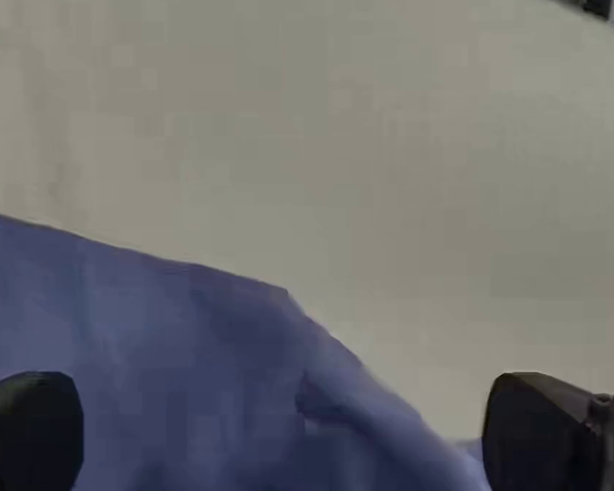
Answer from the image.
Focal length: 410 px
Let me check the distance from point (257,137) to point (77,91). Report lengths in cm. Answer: 12.6 centimeters
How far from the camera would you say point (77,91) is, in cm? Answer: 22.8 centimeters
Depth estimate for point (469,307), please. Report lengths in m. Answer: 0.190 meters
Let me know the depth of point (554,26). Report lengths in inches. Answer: 18.1 inches
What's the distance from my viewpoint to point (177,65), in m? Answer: 0.258 meters
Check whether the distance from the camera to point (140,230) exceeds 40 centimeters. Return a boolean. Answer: false
